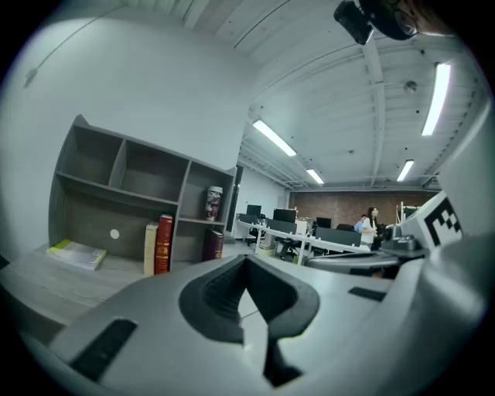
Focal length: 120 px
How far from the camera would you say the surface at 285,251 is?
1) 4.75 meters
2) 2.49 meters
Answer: 2
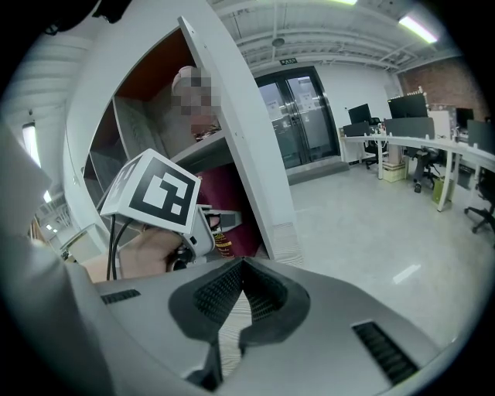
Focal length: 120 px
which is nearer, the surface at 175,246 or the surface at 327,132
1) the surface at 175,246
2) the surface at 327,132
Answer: 1
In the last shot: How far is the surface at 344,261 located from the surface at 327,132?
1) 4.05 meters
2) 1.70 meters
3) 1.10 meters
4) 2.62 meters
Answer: 4
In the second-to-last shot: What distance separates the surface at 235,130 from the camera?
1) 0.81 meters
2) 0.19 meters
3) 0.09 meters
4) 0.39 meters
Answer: 1
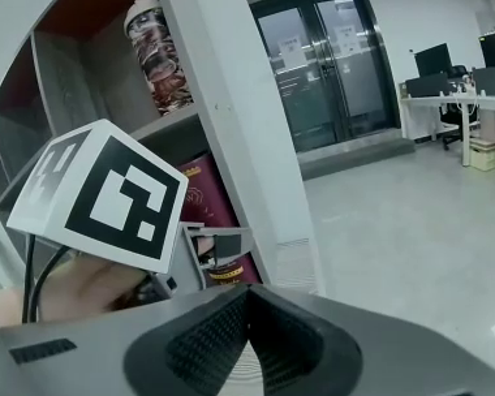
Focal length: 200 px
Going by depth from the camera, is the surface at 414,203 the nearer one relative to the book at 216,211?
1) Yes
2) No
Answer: 2
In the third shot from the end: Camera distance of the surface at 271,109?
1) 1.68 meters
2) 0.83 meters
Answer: 1
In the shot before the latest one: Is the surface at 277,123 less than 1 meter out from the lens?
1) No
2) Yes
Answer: 1
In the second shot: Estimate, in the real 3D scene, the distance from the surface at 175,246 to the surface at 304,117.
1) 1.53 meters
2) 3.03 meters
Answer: 2
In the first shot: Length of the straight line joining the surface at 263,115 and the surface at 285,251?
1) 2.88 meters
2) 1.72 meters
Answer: 1
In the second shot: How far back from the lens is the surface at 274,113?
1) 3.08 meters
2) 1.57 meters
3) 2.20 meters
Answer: 3
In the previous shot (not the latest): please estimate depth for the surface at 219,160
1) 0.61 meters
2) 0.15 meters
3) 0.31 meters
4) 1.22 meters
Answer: 3
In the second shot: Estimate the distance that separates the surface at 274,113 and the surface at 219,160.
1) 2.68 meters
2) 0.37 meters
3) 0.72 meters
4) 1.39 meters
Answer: 1
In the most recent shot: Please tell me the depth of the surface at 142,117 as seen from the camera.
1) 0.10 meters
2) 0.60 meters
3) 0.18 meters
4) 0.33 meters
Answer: 4
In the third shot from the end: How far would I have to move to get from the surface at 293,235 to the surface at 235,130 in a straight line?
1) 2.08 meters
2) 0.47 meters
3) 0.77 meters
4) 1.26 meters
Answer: 1
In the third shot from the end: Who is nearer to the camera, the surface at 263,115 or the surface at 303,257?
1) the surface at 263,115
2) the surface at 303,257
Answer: 1
